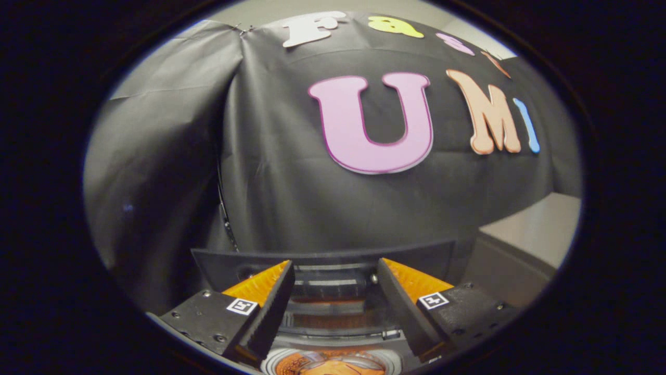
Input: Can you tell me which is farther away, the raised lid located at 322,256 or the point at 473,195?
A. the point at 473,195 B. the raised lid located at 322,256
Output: A
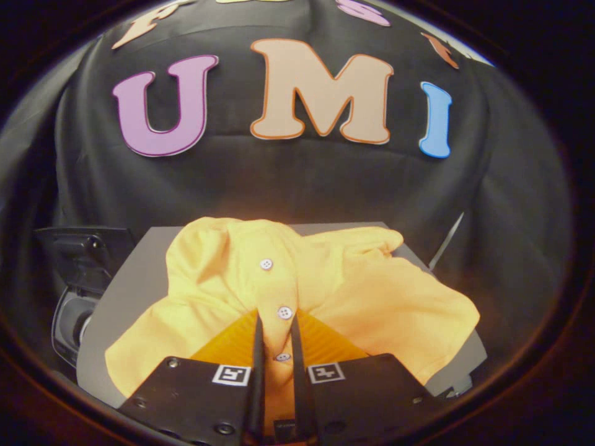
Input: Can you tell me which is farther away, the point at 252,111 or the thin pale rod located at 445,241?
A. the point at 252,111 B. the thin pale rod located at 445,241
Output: B
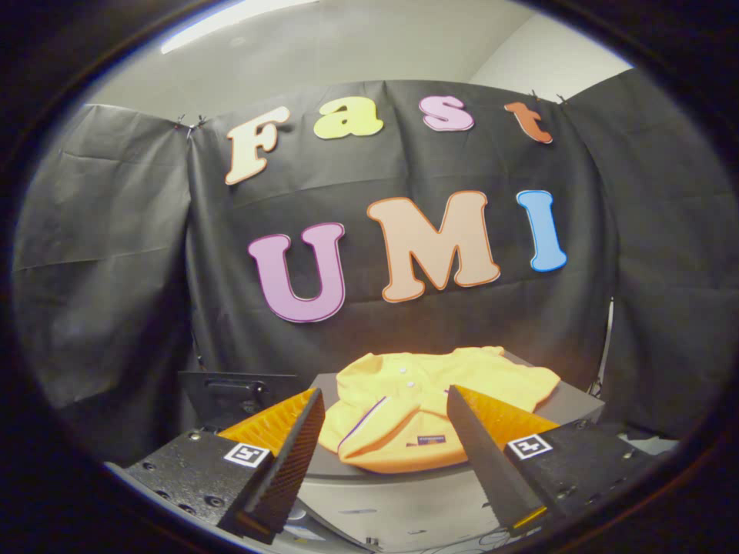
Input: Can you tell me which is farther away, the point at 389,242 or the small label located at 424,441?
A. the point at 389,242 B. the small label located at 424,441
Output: A
